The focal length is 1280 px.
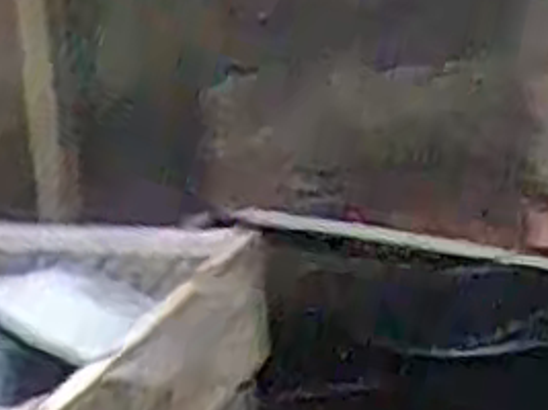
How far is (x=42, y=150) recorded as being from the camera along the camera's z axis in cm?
199.0

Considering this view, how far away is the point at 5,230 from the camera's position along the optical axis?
4.134ft

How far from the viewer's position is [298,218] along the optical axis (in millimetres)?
2275

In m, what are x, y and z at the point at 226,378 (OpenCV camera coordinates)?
(-0.041, 0.153, 1.124)

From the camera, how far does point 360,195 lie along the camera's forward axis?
224.6cm

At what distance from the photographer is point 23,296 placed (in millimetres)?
1131

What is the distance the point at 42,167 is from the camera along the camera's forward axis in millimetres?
2031

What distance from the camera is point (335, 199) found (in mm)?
2277

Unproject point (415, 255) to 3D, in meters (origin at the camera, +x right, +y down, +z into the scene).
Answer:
(0.237, 0.085, 2.141)

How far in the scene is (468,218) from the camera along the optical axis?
7.683ft

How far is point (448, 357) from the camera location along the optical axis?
1458mm

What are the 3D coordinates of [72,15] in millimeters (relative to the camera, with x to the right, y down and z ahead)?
(-261, -246, 1665)
